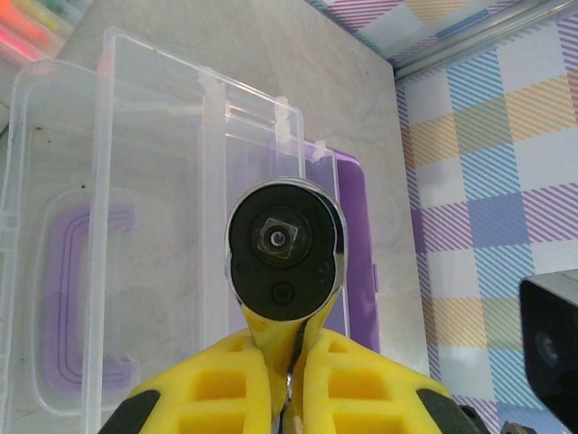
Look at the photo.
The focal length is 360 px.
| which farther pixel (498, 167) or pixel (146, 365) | pixel (498, 167) |
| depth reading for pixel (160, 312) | 28.1 centimeters |
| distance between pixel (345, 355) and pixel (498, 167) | 66.8 centimeters |
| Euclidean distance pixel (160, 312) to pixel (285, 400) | 23.3 centimeters |
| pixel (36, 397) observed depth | 21.6 centimeters |
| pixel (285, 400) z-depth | 7.4 centimeters |
